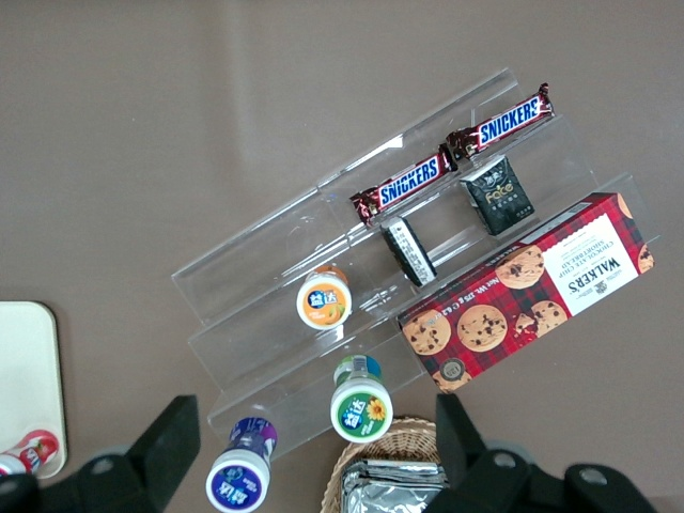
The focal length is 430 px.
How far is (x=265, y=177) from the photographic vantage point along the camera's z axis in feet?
1.852

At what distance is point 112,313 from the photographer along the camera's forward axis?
583mm

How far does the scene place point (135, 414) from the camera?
1.995ft

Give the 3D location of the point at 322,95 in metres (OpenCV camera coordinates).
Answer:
(-0.034, -0.206, 0.554)

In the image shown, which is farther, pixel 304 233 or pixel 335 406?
pixel 304 233

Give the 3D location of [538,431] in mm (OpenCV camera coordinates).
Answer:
(273, 257, 615)

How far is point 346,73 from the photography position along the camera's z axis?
0.551 metres

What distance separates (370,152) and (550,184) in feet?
0.796

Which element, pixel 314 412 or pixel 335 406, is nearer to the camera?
pixel 335 406

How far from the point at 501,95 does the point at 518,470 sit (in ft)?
1.789

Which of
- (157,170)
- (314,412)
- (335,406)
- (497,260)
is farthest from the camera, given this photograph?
(157,170)

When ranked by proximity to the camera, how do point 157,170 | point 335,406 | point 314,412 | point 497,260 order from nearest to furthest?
point 335,406, point 497,260, point 314,412, point 157,170

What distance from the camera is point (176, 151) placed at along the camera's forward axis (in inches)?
21.96

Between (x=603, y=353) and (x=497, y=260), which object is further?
(x=603, y=353)

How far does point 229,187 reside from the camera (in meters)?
0.565

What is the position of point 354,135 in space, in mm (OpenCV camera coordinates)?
(8, -156, 560)

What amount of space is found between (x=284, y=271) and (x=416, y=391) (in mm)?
253

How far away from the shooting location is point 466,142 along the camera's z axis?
0.460m

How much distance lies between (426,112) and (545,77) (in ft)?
0.521

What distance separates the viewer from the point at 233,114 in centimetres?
55.5

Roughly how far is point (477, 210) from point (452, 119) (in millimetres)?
136

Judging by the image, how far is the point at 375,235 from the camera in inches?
22.51

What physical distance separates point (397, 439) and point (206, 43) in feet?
1.952
